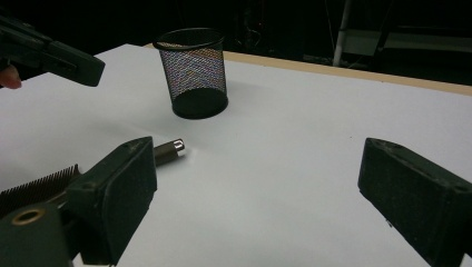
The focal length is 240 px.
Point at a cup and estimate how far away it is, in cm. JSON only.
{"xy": [193, 71], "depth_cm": 29.0}
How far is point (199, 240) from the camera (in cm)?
19.3
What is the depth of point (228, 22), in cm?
159.6
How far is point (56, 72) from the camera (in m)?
0.20
